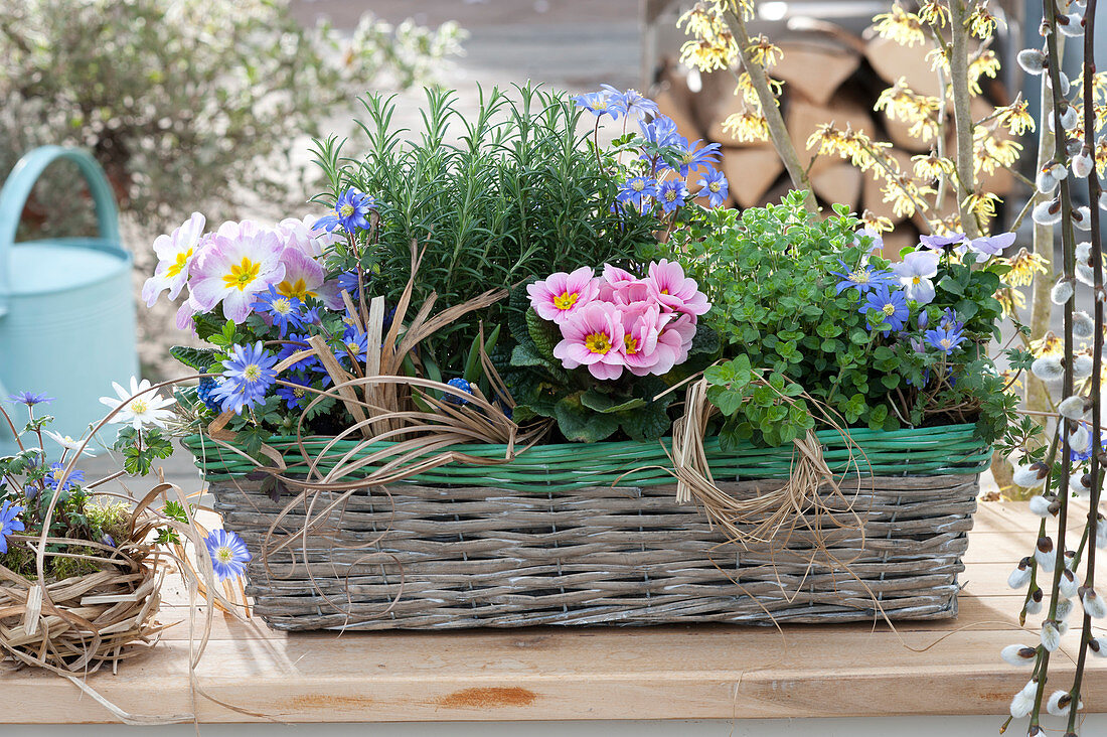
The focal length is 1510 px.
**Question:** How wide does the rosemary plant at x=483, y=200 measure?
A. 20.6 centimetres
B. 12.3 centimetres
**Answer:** A. 20.6 centimetres

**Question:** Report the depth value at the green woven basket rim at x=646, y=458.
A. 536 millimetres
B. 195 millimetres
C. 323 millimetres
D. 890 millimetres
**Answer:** D. 890 millimetres

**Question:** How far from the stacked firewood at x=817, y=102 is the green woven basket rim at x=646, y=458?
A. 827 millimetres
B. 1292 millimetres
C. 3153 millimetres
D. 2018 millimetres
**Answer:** B. 1292 millimetres

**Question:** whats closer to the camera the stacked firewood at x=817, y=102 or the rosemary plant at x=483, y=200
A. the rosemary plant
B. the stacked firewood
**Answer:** A. the rosemary plant

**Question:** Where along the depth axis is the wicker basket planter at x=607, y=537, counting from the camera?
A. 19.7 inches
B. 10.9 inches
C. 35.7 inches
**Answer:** C. 35.7 inches

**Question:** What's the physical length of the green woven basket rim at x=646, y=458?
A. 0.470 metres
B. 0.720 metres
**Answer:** A. 0.470 metres

